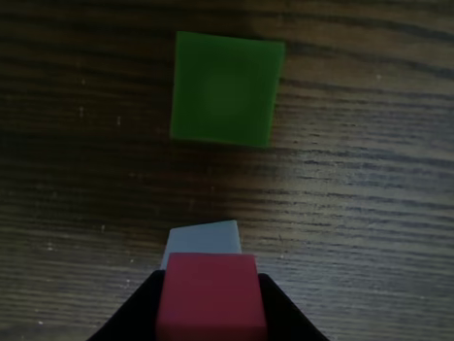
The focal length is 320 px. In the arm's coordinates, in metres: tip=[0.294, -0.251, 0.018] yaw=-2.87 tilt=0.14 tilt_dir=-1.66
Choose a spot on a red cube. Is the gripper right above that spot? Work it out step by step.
Red cube: pixel (210, 312)
Spot straight below the gripper: (207, 260)
Offset right in the image ≈ 0.001 m
Offset up in the image ≈ 0.012 m (measured in the arm's xy plane; from this camera angle, the point appears below the landing spot)
Image right, in the arm's axes = (cos(yaw), sin(yaw)) = (cos(-2.87), sin(-2.87)) = (-0.963, -0.268)
Image up, in the arm's axes = (-sin(yaw), cos(yaw)) = (0.268, -0.963)
Move = offset right * image right + offset up * image up = 0.001 * (-0.963, -0.268) + 0.012 * (0.268, -0.963) = (0.002, -0.012) m
Goal = tip + move = (0.294, -0.251) + (0.002, -0.012) = (0.296, -0.263) m
Length of the move = sqrt(0.002^2 + (-0.012)^2) = 0.012 m
Lined up (within 0.02 m)? 0.012 < 0.02, so yes
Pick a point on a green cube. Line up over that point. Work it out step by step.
Green cube: pixel (227, 67)
Spot straight below the gripper: (207, 260)
Offset right in the image ≈ 0.006 m
Offset up in the image ≈ 0.065 m
Image right, in the arm's axes = (cos(yaw), sin(yaw)) = (cos(-2.87), sin(-2.87)) = (-0.963, -0.268)
Image up, in the arm's axes = (-sin(yaw), cos(yaw)) = (0.268, -0.963)
Move = offset right * image right + offset up * image up = 0.006 * (-0.963, -0.268) + 0.065 * (0.268, -0.963) = (0.012, -0.064) m
Goal = tip + move = (0.294, -0.251) + (0.012, -0.064) = (0.306, -0.315) m
Length of the move = sqrt(0.012^2 + (-0.064)^2) = 0.065 m
Lined up to begin with (within 0.02 m)? 0.065 >= 0.02, so no
